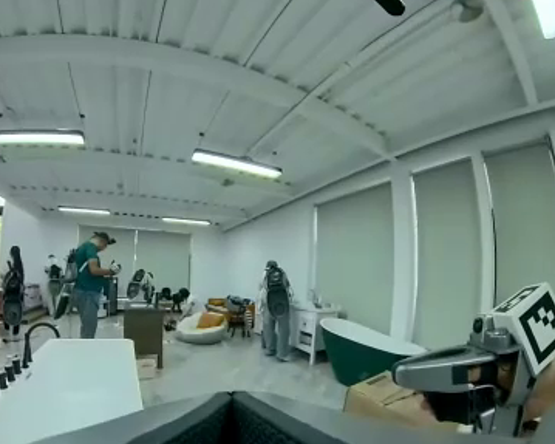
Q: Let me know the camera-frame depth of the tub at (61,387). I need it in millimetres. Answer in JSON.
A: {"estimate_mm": 636}
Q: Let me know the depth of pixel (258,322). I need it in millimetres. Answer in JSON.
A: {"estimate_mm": 4827}
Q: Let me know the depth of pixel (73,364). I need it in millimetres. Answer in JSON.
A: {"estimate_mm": 909}
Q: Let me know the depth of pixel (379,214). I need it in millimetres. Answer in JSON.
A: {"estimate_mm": 3368}
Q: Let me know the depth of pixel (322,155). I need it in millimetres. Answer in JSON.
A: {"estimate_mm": 3559}
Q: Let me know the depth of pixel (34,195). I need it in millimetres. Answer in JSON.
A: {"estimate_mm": 3404}
